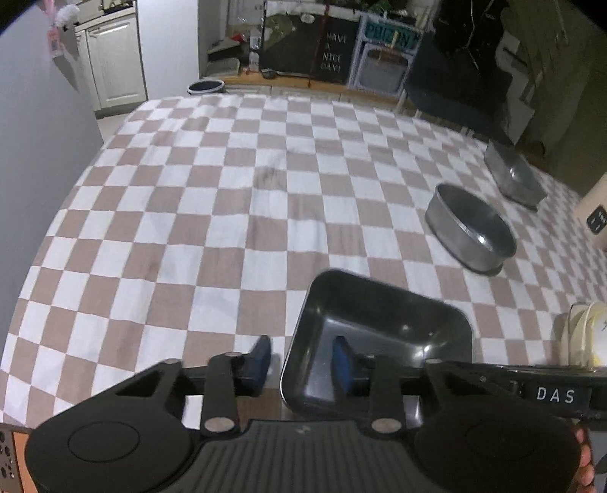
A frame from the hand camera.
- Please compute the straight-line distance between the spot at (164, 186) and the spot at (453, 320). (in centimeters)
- Roughly 29.1 centimetres
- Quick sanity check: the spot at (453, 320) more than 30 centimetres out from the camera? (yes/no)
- No
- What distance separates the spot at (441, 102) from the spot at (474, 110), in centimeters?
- Roughly 29.4 centimetres
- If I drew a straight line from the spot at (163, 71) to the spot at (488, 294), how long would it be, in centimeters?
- Roughly 198.9 centimetres
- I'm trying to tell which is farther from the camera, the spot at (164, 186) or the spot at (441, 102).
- The spot at (441, 102)
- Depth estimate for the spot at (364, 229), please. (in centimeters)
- Roughly 26.3 centimetres
